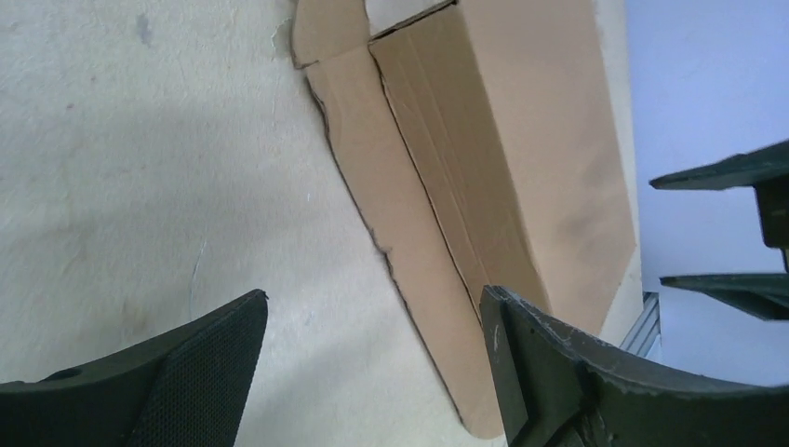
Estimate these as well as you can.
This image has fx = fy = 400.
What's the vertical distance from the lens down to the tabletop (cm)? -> 17.0
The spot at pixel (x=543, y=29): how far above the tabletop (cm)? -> 6.2
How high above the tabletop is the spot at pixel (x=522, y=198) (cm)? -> 6.2
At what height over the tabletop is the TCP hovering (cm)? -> 6.0
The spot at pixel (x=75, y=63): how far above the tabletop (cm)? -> 0.0
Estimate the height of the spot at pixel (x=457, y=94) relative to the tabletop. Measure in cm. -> 4.8
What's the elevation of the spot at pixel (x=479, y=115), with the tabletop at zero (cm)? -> 5.5
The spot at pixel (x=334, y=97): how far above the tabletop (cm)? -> 0.0
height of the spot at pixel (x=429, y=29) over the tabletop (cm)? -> 4.5
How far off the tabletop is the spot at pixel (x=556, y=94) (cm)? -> 6.2
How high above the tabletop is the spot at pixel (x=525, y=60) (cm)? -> 6.3
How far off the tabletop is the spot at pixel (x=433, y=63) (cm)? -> 4.0
